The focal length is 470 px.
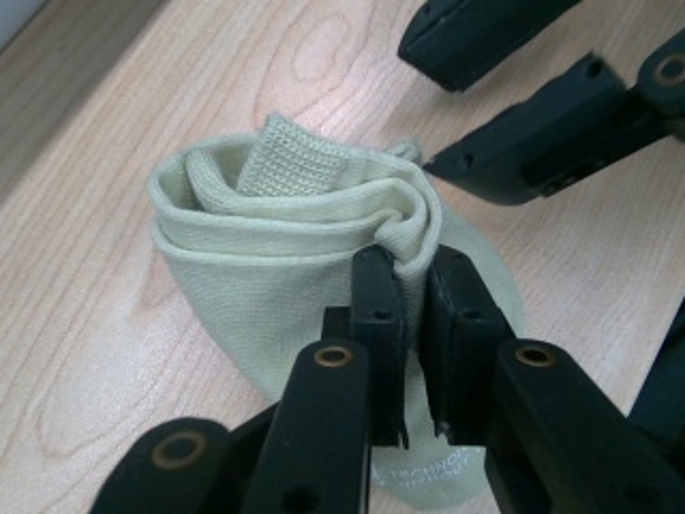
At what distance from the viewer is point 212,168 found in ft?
0.290

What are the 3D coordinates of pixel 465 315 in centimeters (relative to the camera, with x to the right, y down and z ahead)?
(1.9, 0.9, 7.0)

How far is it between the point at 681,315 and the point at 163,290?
0.702ft

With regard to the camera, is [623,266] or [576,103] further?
[623,266]

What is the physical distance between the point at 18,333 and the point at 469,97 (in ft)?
0.457

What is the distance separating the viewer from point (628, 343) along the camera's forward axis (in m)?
0.130

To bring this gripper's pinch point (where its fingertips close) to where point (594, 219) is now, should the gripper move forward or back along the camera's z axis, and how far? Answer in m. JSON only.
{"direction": "forward", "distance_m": 0.022}

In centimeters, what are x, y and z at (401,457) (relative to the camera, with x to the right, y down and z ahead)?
(1.2, 4.1, 9.5)

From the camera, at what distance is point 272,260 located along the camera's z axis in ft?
0.273

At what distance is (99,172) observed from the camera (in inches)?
5.02

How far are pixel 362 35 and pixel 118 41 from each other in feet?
0.229

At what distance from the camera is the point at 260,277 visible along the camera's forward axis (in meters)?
0.084

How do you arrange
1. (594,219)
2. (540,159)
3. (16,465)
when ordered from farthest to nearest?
(594,219), (16,465), (540,159)

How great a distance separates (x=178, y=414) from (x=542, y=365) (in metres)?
0.093

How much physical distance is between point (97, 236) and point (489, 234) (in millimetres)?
107

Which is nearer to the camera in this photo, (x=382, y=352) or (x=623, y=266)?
(x=382, y=352)

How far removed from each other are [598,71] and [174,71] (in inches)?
4.28

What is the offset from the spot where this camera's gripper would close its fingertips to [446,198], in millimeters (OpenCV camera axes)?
(16, -24, 20)

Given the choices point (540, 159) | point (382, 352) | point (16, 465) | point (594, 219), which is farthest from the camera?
point (594, 219)

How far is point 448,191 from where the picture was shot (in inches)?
5.26

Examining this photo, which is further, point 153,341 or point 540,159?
point 153,341

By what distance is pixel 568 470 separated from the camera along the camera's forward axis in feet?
0.152

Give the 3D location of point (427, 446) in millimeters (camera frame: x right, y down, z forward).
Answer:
(18, 39, 95)

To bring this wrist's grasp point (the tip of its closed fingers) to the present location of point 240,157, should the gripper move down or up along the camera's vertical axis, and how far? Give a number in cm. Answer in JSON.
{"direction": "up", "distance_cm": 2.7}

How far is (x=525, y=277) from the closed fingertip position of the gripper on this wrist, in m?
0.043

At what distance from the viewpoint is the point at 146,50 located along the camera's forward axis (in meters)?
0.133

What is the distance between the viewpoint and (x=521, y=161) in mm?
95
